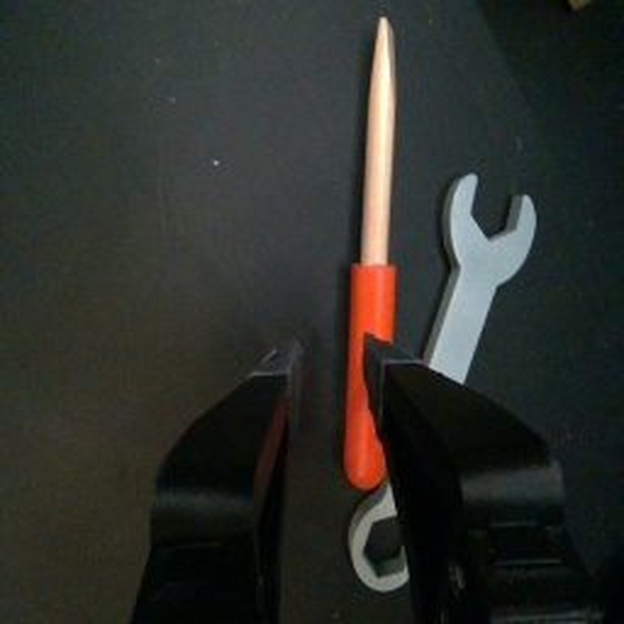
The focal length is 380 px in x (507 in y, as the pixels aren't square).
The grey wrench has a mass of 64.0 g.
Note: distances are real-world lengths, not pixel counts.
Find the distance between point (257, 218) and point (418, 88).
3.2 inches
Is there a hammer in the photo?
No, there is no hammer in view.
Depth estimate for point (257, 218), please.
6.1 inches
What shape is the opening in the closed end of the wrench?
The opening looks hexagonal.
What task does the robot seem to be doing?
The gripper seems to be lining up to pick up one of the toy tools from the dark surface.
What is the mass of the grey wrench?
The grey wrench has a mass of 64.0 g.
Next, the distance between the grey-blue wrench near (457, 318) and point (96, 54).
6.5 inches
